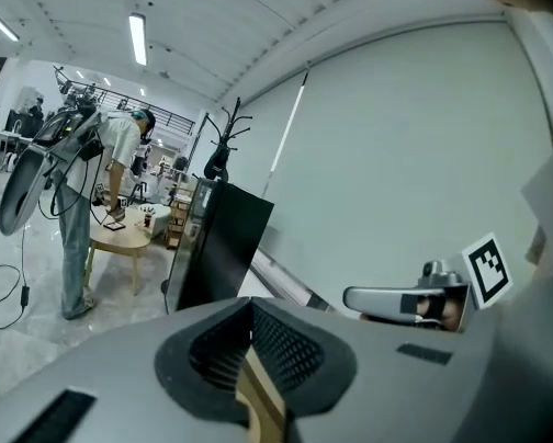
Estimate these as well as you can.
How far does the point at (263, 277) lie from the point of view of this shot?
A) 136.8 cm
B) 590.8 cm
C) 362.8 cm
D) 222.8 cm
A)
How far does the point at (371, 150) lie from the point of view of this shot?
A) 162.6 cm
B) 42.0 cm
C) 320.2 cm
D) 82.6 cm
D)
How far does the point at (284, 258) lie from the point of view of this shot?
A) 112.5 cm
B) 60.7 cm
A)
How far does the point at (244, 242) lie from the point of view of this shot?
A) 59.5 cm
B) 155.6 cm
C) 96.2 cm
C)
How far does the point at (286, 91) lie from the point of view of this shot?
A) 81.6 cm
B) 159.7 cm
B)
